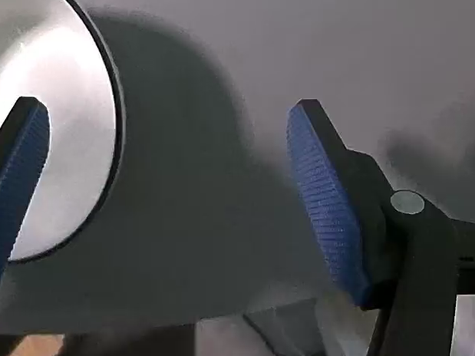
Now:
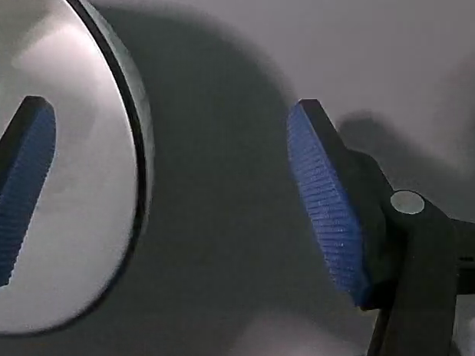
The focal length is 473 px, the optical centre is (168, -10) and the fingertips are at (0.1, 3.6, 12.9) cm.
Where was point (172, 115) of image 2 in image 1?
[144, 115]
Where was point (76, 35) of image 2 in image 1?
[73, 45]
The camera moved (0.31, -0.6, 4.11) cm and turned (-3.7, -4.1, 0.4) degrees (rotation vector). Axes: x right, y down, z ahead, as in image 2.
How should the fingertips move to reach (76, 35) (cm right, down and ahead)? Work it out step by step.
Same point in image 1: (73, 45)
Lens distortion: too large to triangulate
Depth by eye: about 15.3 cm
Right of the camera = (x - centre x) * depth / focal length = (76 - 168) * 15.3 / 473 = -3.0 cm
Down from the camera = (y - centre y) * depth / focal length = (35 - (-10)) * 15.3 / 473 = 1.5 cm
From the fingertips = (right, down, depth) - fingertips = (-3.0, 1.5, 15.3) - (0.1, 3.6, 12.9) = (-3.1, -2.1, 2.4) cm
Between the fingers? no
